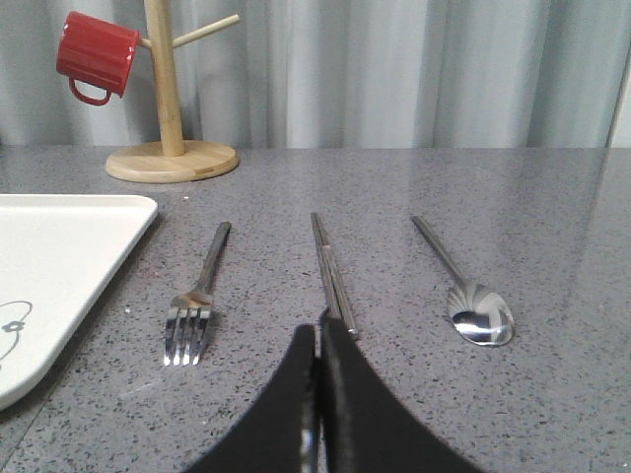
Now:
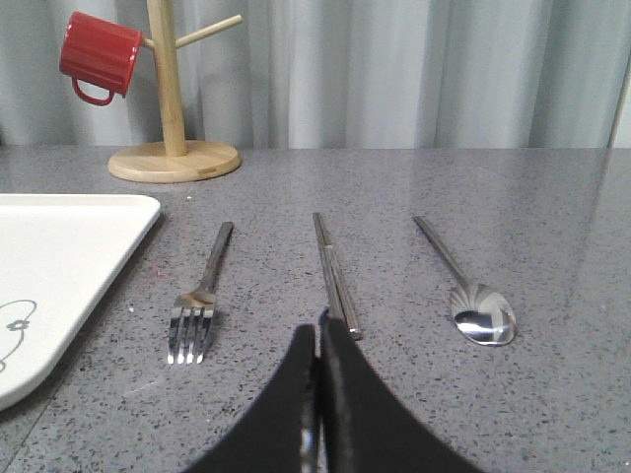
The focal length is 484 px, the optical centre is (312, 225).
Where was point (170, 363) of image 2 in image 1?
[166, 364]
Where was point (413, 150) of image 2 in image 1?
[411, 149]
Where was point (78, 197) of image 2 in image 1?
[75, 197]
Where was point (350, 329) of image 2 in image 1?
[348, 330]
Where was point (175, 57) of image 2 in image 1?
[172, 57]
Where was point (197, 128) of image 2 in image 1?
[195, 128]
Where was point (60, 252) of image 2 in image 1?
[56, 253]
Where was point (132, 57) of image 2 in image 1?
[129, 57]
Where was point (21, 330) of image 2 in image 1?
[16, 331]
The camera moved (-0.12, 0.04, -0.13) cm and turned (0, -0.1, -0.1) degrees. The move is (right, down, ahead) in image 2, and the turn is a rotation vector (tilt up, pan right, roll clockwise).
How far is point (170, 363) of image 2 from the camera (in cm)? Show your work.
In image 1: (166, 364)
Lens distortion: small
With the camera's turn undone = (166, 364) rotated by (0, 0.1, 0.1) degrees = (167, 364)
Disparity in x = 167 - 170 = -3 px, too small to triangulate
Estimated depth ≈ 25.7 cm
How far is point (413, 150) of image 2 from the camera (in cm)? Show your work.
In image 1: (411, 149)
Lens distortion: small
With the camera's turn undone = (411, 149) rotated by (0, 0.1, 0.1) degrees = (412, 149)
Disparity in x = 412 - 413 = -1 px, too small to triangulate
Estimated depth ≈ 66.3 cm
